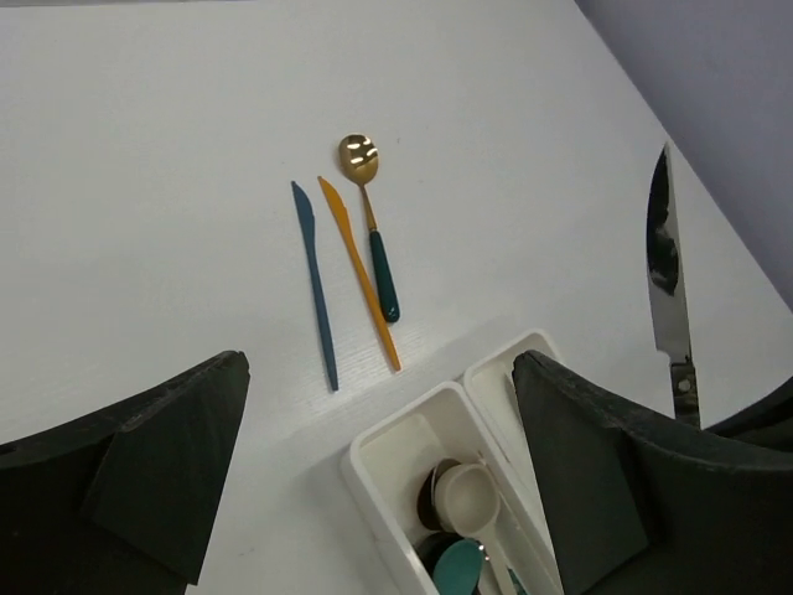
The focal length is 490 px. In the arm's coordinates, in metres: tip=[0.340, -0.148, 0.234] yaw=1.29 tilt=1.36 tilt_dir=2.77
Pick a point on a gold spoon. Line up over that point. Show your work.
Gold spoon: pixel (372, 236)
Going straight down, the gripper lands at: (273, 459)
Gap right in the picture ≈ 0.065 m
Gap up in the picture ≈ 0.194 m
Picture right, in the arm's axes = (cos(yaw), sin(yaw)) = (cos(1.29), sin(1.29)) = (0.277, 0.961)
Picture up, in the arm's axes = (-sin(yaw), cos(yaw)) = (-0.961, 0.277)
Move = gap right × picture right + gap up × picture up = 0.065 × (0.277, 0.961) + 0.194 × (-0.961, 0.277) = (-0.168, 0.116) m
New position = tip + move = (0.340, -0.148) + (-0.168, 0.116) = (0.172, -0.032) m
Length of the move = √((-0.168)² + 0.116²) = 0.204 m
Lined up before the move (within 0.02 m)? 0.204 ≥ 0.02, so no
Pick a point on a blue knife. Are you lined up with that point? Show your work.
Blue knife: pixel (315, 283)
Going straight down, the gripper lands at: (273, 459)
Gap right in the picture ≈ 0.018 m
Gap up in the picture ≈ 0.139 m
Picture right, in the arm's axes = (cos(yaw), sin(yaw)) = (cos(1.29), sin(1.29)) = (0.277, 0.961)
Picture up, in the arm's axes = (-sin(yaw), cos(yaw)) = (-0.961, 0.277)
Move = gap right × picture right + gap up × picture up = 0.018 × (0.277, 0.961) + 0.139 × (-0.961, 0.277) = (-0.129, 0.056) m
New position = tip + move = (0.340, -0.148) + (-0.129, 0.056) = (0.211, -0.092) m
Length of the move = √((-0.129)² + 0.056²) = 0.141 m
Lined up (within 0.02 m)? 0.141 ≥ 0.02, so no
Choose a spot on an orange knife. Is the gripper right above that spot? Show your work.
Orange knife: pixel (357, 270)
Going straight down, the gripper lands at: (273, 459)
Gap right in the picture ≈ 0.053 m
Gap up in the picture ≈ 0.158 m
Picture right, in the arm's axes = (cos(yaw), sin(yaw)) = (cos(1.29), sin(1.29)) = (0.277, 0.961)
Picture up, in the arm's axes = (-sin(yaw), cos(yaw)) = (-0.961, 0.277)
Move = gap right × picture right + gap up × picture up = 0.053 × (0.277, 0.961) + 0.158 × (-0.961, 0.277) = (-0.137, 0.095) m
New position = tip + move = (0.340, -0.148) + (-0.137, 0.095) = (0.203, -0.053) m
Length of the move = √((-0.137)² + 0.095²) = 0.167 m
Lined up (within 0.02 m)? 0.167 ≥ 0.02, so no
